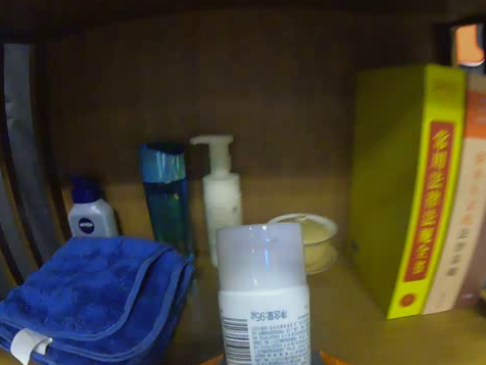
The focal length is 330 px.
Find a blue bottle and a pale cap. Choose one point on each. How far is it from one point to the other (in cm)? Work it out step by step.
Blue bottle: at (164, 194), depth ~ 39.9 cm
Pale cap: at (261, 258), depth ~ 11.0 cm
Offset in the image plane ~ 14.5 cm
Depth offset = 39.9 - 11.0 = 28.9 cm
Distance = sqrt(offset in the image plane**2 + depth offset**2) = sqrt(14.5**2 + 28.9**2) = 32.3 cm
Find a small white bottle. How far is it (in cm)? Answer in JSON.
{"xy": [90, 213], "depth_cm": 40.6}
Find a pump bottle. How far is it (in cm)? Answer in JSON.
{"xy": [221, 189], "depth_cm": 42.0}
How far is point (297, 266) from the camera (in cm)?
11.7
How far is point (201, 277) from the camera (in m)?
0.456
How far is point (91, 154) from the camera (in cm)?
41.2
